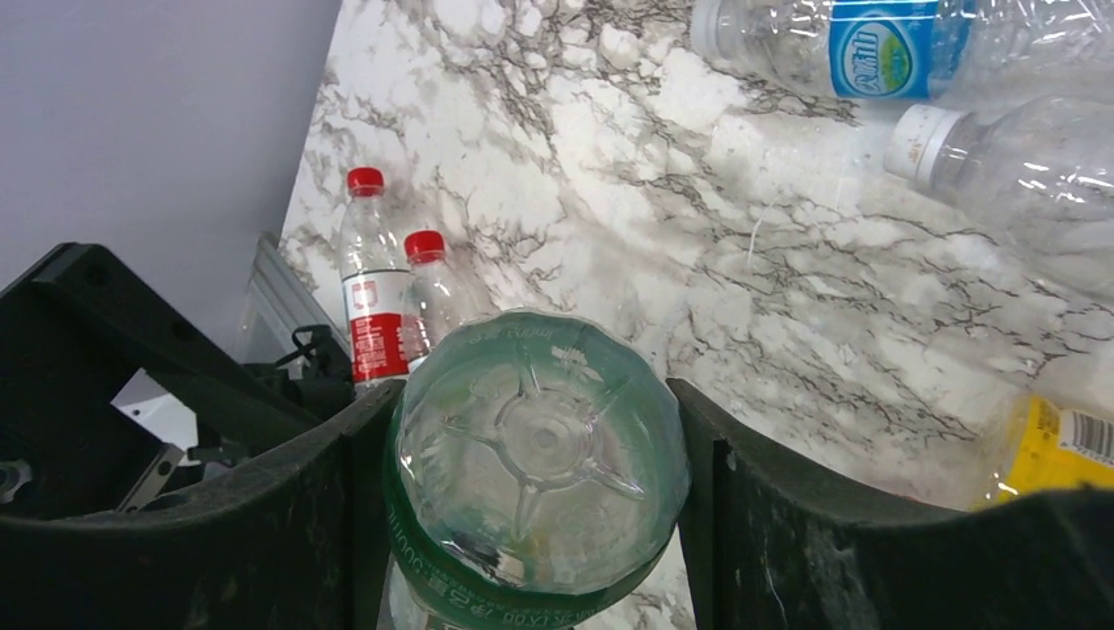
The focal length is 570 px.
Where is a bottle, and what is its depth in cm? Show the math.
Location: (369, 248)
Opposite edges: (341, 283), (409, 274)
Size in the image = √((409 - 341)² + (283 - 274)²) = 69 px
Physical size ≈ 5.8 cm
Distance from the camera = focal length · physical size / size in the image = 570 · 5.8 / 69 = 47.9 cm
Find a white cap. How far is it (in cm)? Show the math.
Location: (926, 124)
Opposite edges: (895, 127), (939, 150)
Size in the image = √((939 - 895)² + (150 - 127)²) = 50 px
Physical size ≈ 1.9 cm
Distance from the camera = focal length · physical size / size in the image = 570 · 1.9 / 50 = 21.7 cm
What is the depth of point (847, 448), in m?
0.29
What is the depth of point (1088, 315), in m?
0.23
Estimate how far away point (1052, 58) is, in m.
0.24
